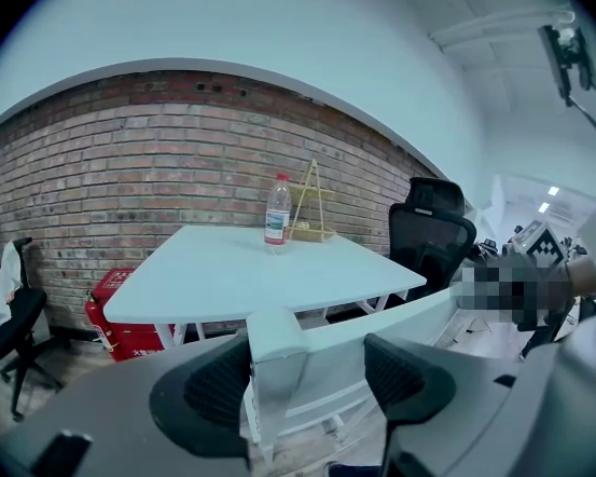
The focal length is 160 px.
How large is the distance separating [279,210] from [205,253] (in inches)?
9.09

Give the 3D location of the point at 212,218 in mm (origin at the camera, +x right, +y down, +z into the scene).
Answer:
(-387, -95, 704)

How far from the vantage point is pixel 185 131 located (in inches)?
22.12

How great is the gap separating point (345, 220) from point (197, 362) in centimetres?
100.8

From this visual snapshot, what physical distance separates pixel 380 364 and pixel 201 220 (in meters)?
0.801

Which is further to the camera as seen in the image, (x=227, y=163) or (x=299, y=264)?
(x=227, y=163)

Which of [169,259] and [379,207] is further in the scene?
[379,207]

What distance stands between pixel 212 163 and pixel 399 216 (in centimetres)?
99.5

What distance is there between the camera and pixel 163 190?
590 millimetres

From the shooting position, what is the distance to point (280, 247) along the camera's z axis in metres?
0.458

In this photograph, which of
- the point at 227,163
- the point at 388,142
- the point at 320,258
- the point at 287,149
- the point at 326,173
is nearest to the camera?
the point at 320,258

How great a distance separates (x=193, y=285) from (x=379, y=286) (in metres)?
0.408

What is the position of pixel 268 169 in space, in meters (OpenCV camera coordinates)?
(-0.137, -0.322, 0.742)

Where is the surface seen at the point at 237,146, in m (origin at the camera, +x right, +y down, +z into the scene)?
(-0.267, -0.410, 0.663)

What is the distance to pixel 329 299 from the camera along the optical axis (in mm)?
288

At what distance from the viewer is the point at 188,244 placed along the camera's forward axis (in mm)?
451

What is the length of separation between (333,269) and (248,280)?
0.753 feet

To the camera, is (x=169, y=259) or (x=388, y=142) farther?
(x=388, y=142)

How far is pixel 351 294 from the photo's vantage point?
31.5 cm

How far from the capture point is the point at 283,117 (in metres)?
0.694

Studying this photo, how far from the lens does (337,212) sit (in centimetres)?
94.7

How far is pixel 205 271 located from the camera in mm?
318

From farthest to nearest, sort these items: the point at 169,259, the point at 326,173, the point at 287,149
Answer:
the point at 326,173, the point at 287,149, the point at 169,259
